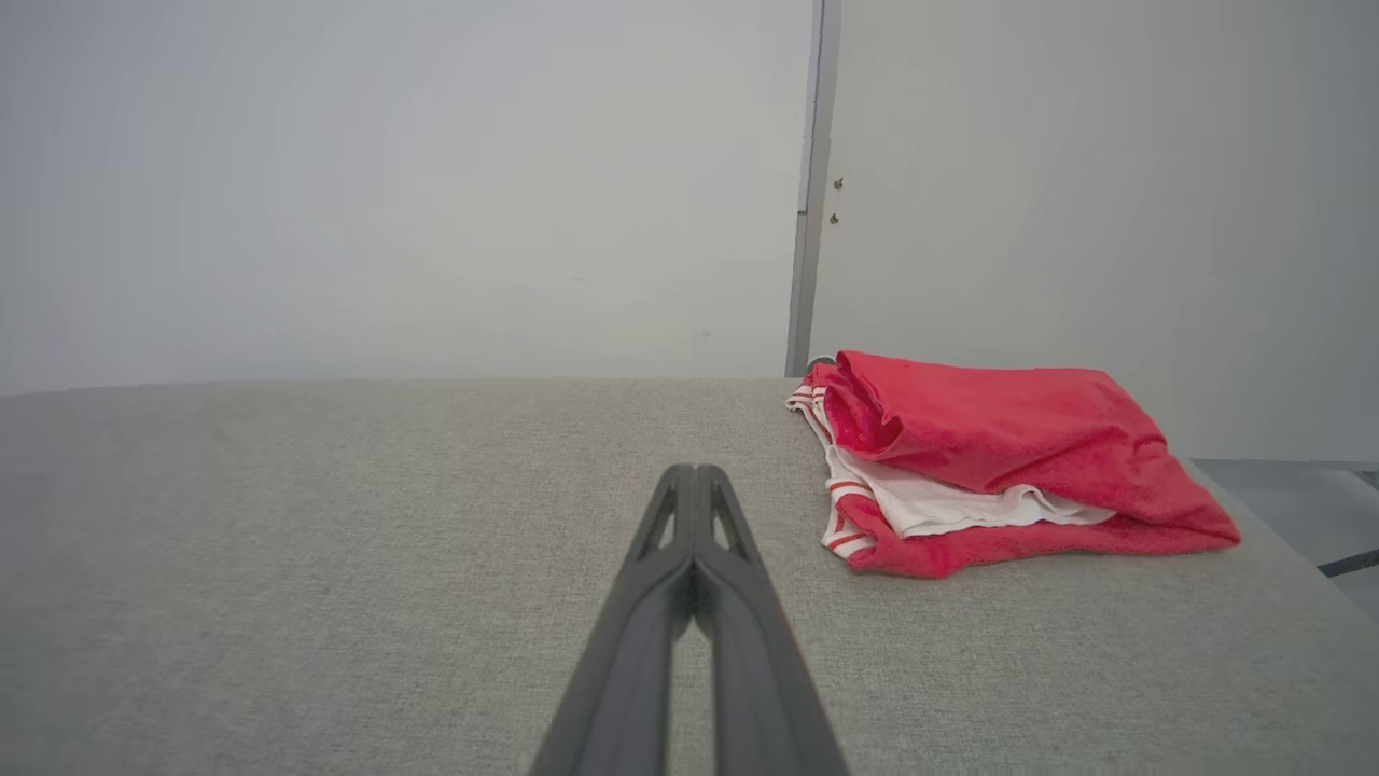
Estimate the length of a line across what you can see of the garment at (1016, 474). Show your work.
True span ≈ 19.1 cm
Opposite edges: (830, 459), (1202, 489)
Span in the image = √((1202 − 830)² + (489 − 459)²) = 373 px
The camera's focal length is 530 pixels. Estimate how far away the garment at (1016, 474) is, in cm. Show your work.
Distance = focal length × true span / span in the image = 530 × 19.1 / 373 = 27.1 cm
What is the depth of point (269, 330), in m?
0.67
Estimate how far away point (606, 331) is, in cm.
65.0
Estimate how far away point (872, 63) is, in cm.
55.0
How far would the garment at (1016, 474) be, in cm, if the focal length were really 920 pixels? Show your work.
Distance = focal length × true span / span in the image = 920 × 19.1 / 373 = 47.1 cm
